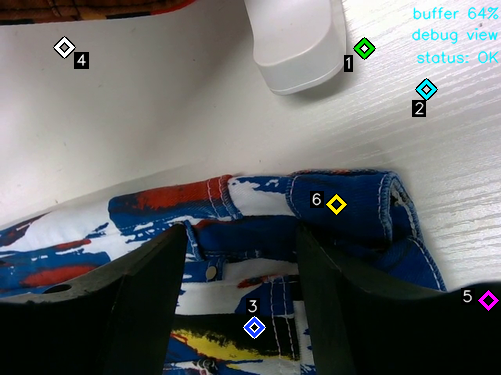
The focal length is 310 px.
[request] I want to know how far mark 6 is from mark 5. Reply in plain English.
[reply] approx 92 mm
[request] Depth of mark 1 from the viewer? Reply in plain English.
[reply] Roughly 116 mm.
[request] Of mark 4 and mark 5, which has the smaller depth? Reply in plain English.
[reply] Mark 5 is nearer the lens.
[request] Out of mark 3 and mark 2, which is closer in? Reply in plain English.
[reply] Mark 2 is closer to the camera.
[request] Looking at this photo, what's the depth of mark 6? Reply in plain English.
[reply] Its depth is about 124 mm.
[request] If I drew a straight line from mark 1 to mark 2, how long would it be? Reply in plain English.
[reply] Roughly 27 mm.
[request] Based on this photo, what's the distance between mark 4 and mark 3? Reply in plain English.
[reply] Straight line: 188 mm.
